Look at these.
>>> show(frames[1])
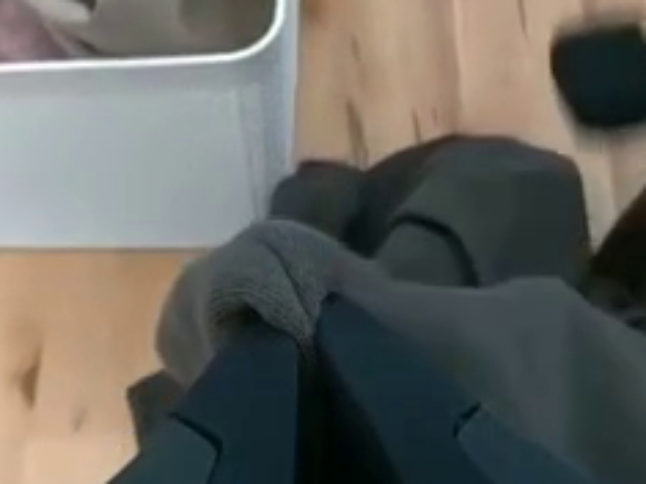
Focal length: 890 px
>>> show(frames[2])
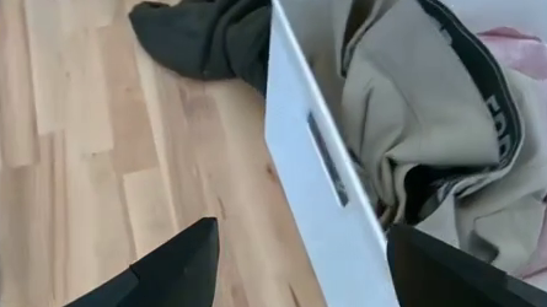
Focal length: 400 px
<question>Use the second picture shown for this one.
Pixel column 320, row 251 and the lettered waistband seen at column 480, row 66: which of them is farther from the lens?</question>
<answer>pixel column 320, row 251</answer>
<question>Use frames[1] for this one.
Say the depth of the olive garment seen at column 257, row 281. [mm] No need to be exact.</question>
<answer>Close to 104 mm.</answer>
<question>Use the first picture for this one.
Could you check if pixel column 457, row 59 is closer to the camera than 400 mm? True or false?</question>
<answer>False</answer>
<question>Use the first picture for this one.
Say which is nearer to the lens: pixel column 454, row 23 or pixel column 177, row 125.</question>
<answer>Pixel column 177, row 125.</answer>
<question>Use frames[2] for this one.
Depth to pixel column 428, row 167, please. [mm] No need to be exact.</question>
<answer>Around 285 mm.</answer>
